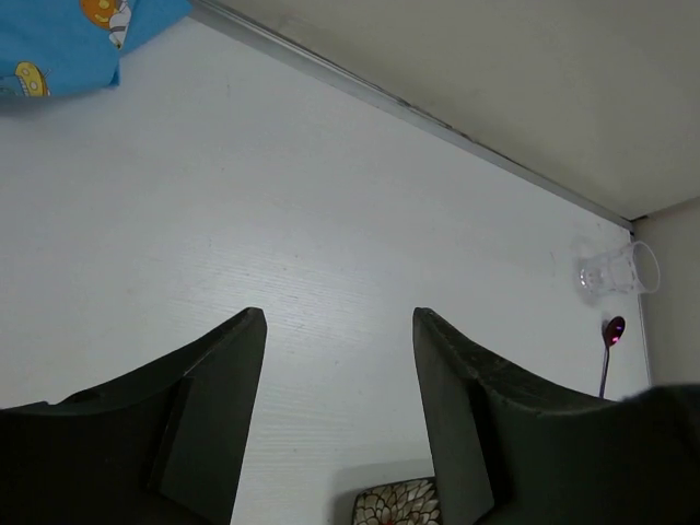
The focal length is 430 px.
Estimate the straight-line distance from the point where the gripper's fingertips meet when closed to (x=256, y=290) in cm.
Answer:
28.1

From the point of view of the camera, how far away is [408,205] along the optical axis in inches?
21.56

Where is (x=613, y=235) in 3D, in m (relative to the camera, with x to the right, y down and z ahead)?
(0.501, -0.064, 0.817)

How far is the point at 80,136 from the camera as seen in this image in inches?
14.37

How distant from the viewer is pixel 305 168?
0.48 m

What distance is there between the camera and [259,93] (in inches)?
18.51

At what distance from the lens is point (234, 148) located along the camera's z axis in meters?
0.44

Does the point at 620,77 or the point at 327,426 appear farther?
the point at 620,77

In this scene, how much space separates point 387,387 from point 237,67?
386 millimetres

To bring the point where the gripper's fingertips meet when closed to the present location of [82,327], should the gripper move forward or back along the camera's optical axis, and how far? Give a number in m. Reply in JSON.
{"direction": "forward", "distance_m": 0.186}

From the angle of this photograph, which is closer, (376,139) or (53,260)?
(53,260)

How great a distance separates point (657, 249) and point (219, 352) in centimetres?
99.9

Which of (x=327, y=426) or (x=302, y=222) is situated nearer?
(x=327, y=426)

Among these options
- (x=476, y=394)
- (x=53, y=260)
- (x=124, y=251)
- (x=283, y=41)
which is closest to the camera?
(x=476, y=394)

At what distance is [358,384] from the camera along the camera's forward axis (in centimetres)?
45.2

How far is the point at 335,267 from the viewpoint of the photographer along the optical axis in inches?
18.48

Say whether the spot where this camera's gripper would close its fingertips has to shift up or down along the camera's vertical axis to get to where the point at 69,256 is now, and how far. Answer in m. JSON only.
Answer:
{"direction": "up", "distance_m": 0.026}

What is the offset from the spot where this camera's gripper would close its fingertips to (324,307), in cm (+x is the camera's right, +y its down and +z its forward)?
(-2.4, 2.5, 30.1)

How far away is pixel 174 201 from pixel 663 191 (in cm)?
84.2

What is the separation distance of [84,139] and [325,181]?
0.23m

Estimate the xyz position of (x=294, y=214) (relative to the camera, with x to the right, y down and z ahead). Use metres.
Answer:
(-0.062, -0.057, 0.458)

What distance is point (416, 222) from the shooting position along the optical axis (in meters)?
0.55

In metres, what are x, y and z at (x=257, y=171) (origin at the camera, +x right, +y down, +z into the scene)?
(-0.100, -0.102, 0.446)

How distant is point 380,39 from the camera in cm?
50.2

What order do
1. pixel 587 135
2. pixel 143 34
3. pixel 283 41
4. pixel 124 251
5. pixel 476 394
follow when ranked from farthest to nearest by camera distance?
pixel 587 135 → pixel 283 41 → pixel 143 34 → pixel 124 251 → pixel 476 394

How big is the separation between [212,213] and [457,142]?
0.39m

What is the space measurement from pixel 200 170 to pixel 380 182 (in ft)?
0.71
